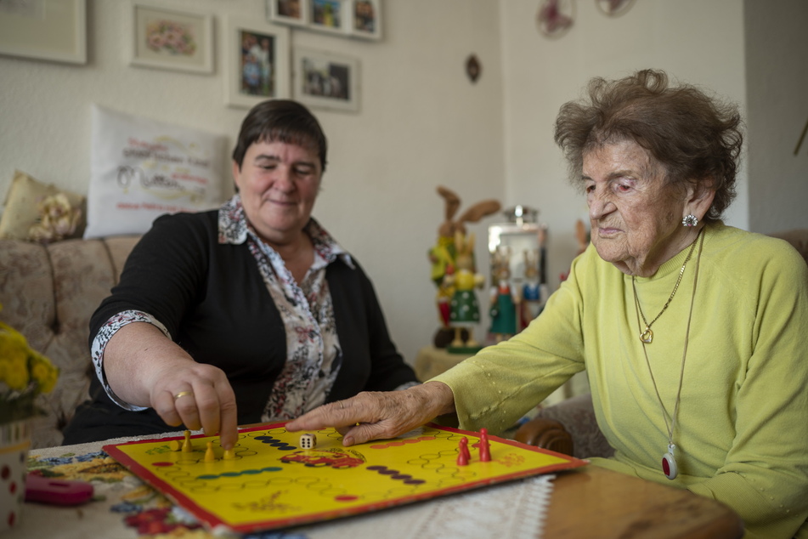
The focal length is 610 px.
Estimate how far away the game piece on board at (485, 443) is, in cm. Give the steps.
Opposite edges: (482, 428), (485, 462)
Real size: about 3.9 cm
Apparent size = sqrt((485 - 482)^2 + (462 - 428)^2) = 34 px
Depth = focal length * real size / apparent size = 610 * 3.9 / 34 = 70.0 cm
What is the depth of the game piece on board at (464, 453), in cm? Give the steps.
Opposite edges: (465, 436), (461, 466)
Real size: about 3.4 cm
Apparent size = sqrt((465 - 461)^2 + (466 - 436)^2) = 30 px
Depth = focal length * real size / apparent size = 610 * 3.4 / 30 = 69.1 cm
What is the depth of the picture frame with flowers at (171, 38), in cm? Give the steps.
Opposite edges: (129, 38), (213, 38)
Real size: about 29.0 cm
Apparent size = 213 - 129 = 84 px
Depth = focal length * real size / apparent size = 610 * 29.0 / 84 = 210.6 cm
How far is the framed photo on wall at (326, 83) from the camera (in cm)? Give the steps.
Opposite edges: (294, 78), (360, 78)
Real size: about 26.6 cm
Apparent size = 360 - 294 = 66 px
Depth = focal length * real size / apparent size = 610 * 26.6 / 66 = 245.8 cm
